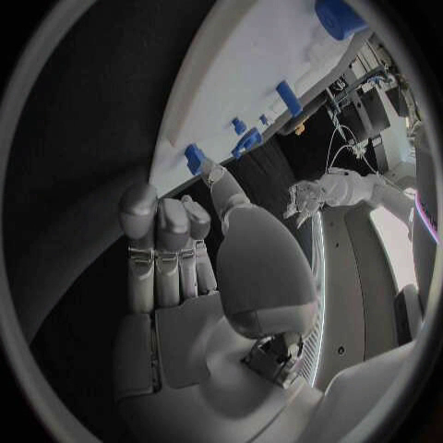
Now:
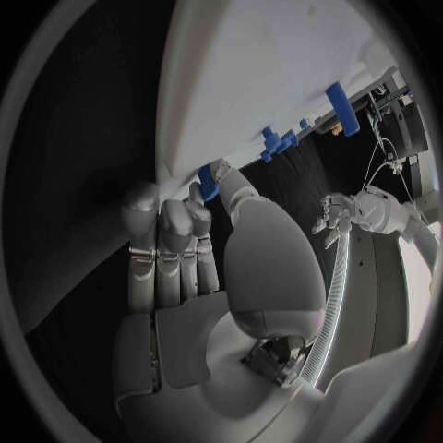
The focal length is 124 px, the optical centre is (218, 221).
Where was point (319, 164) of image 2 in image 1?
[286, 161]
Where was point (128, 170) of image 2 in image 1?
[138, 144]
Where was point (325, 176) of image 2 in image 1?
[292, 171]
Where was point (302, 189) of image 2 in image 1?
[271, 186]
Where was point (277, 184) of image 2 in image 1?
[247, 184]
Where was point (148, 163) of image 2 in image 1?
[151, 142]
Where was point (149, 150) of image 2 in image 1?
[155, 130]
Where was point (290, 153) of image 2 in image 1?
[257, 155]
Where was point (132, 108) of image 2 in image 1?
[156, 93]
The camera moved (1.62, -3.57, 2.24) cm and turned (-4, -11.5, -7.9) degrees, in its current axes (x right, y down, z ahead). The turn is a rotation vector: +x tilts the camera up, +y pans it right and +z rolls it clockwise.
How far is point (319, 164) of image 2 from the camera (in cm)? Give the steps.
Same point in image 1: (286, 161)
Lens distortion: too large to triangulate
Depth ≈ 181.6 cm
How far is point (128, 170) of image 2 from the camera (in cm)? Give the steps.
Same point in image 1: (138, 144)
Lens distortion: too large to triangulate
Depth ≈ 6.2 cm
